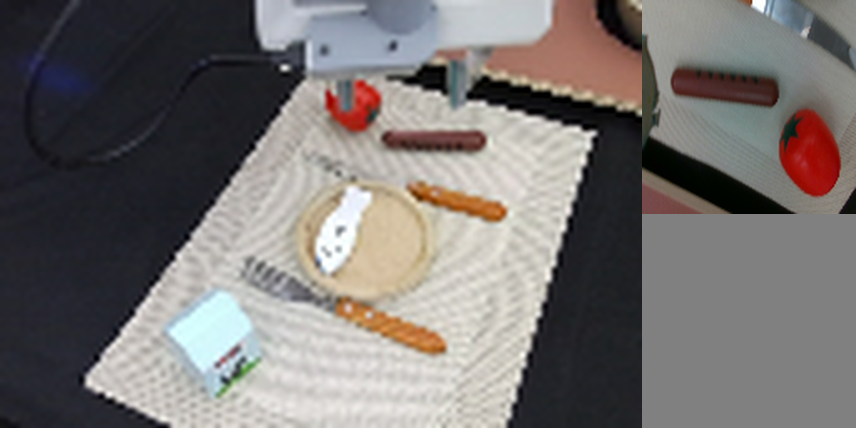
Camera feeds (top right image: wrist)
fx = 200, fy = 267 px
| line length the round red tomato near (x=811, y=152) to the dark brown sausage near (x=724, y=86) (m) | 0.090 |
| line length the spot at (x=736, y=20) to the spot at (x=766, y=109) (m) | 0.071 |
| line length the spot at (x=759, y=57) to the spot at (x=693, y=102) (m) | 0.076 |
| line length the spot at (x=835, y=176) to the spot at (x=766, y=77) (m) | 0.091 |
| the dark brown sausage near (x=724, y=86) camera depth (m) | 0.190 |
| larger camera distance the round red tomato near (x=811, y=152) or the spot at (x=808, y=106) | spot at (x=808, y=106) |
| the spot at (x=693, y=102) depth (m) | 0.208 |
